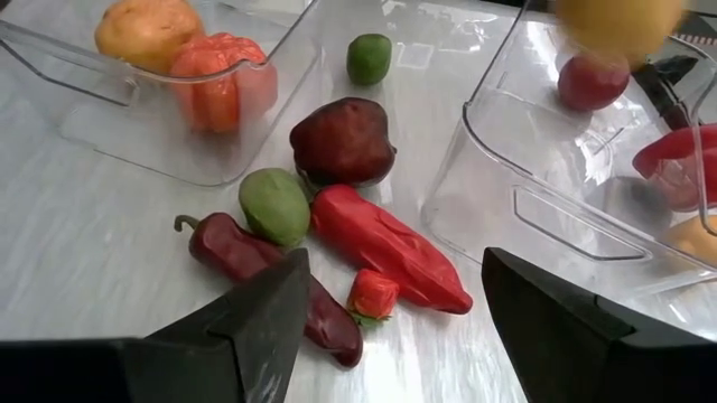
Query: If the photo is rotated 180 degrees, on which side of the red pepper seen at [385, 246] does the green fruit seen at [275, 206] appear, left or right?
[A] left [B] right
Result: [B] right
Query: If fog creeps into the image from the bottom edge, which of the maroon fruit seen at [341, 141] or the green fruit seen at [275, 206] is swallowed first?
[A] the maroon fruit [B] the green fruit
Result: [B] the green fruit
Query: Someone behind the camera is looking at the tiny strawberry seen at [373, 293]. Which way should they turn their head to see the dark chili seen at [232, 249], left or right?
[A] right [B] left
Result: [B] left
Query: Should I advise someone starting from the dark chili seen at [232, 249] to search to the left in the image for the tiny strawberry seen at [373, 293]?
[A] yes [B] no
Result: [B] no
